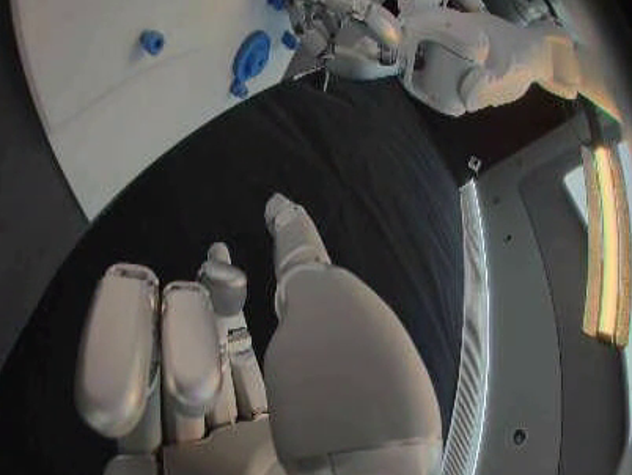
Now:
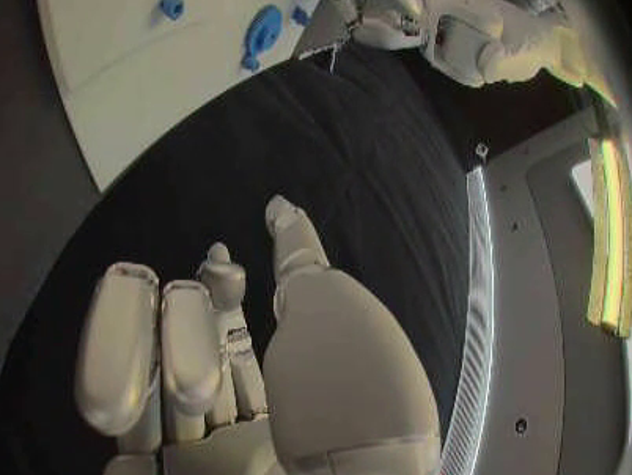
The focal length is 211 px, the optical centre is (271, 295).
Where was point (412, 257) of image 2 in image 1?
[406, 273]
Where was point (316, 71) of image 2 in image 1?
[309, 91]
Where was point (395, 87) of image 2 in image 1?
[387, 104]
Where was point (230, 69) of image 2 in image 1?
[218, 97]
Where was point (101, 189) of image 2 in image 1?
[89, 218]
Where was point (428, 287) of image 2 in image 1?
[422, 302]
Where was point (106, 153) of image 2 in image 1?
[93, 185]
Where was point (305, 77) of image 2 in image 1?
[297, 99]
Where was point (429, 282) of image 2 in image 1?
[424, 297]
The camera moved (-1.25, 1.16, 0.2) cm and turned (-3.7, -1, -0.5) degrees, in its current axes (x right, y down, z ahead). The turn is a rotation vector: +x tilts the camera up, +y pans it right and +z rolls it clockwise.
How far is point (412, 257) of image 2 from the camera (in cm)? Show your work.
Same point in image 1: (406, 273)
Lens distortion: too large to triangulate
Depth by eye ≈ 100.2 cm
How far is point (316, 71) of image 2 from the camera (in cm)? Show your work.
Same point in image 1: (309, 91)
Lens distortion: too large to triangulate
Depth by eye ≈ 91.6 cm
